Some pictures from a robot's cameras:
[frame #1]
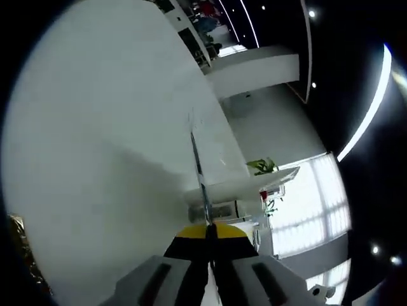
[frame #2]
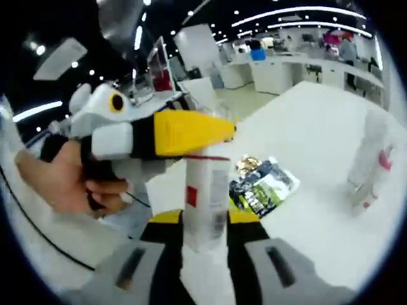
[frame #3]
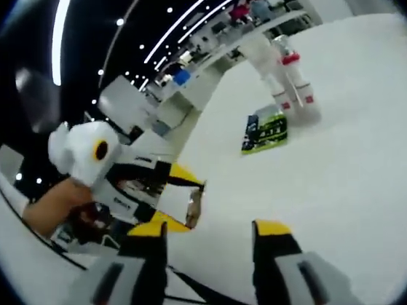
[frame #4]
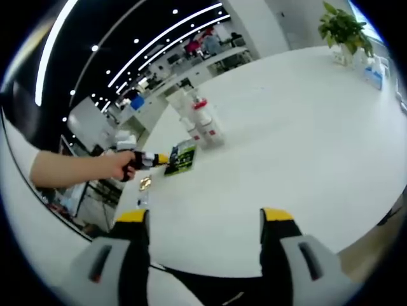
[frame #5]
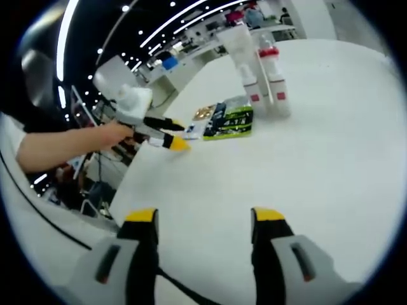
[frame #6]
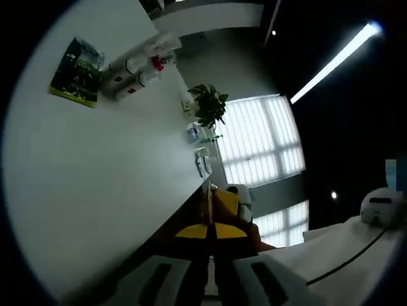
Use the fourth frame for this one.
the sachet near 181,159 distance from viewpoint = 43.9 cm
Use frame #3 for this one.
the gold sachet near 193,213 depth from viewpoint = 18.1 cm
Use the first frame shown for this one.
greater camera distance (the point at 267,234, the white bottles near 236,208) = The point at 267,234
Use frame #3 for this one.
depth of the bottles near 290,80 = 21.8 cm
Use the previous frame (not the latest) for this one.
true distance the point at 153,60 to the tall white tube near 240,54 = 537.1 cm
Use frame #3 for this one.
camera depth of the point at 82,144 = 11.8 cm
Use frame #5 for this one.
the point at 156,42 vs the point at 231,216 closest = The point at 231,216
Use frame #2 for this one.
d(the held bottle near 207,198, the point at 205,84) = 201.0 cm
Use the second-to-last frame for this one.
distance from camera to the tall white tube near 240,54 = 18.5 cm
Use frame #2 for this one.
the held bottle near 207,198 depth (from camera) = 9.0 cm
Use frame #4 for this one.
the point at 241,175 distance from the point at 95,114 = 486.8 cm
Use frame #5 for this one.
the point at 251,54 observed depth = 17.9 cm
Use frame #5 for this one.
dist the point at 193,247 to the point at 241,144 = 19.8 cm
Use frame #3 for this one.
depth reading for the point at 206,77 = 246.3 cm
